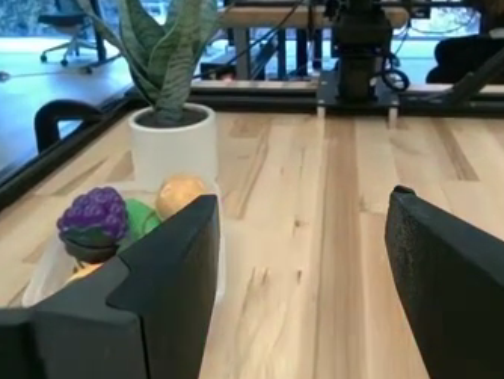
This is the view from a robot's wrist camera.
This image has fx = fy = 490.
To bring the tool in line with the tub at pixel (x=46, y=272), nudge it left.
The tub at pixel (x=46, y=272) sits 32.1 centimetres from the camera.
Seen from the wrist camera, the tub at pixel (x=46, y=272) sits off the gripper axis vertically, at 14.3 centimetres down.
